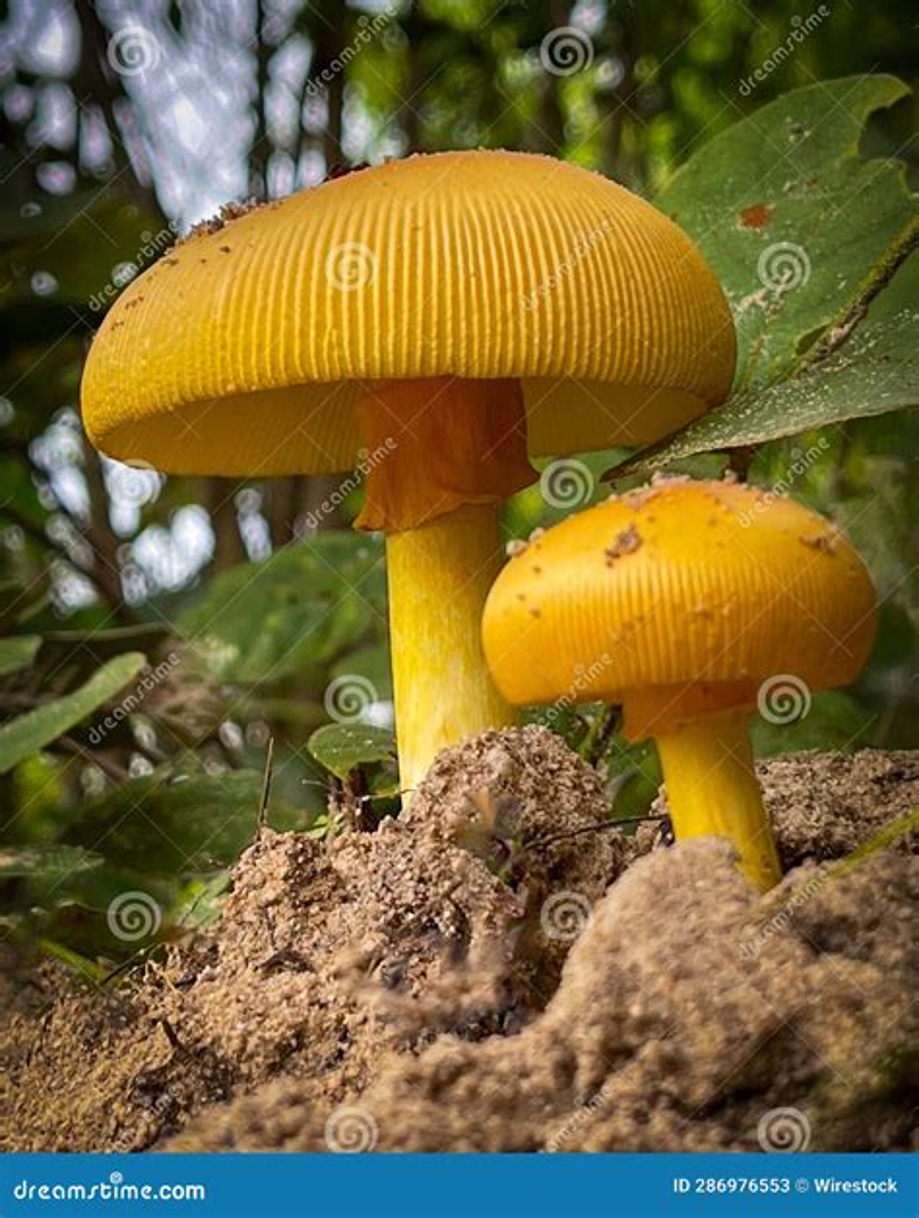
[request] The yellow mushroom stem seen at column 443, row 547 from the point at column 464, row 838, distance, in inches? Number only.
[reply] 1.7
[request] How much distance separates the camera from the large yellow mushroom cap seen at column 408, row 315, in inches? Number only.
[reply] 10.2
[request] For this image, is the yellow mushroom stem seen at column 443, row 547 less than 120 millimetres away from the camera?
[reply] nope
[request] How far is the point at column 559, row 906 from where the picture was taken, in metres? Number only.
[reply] 0.265
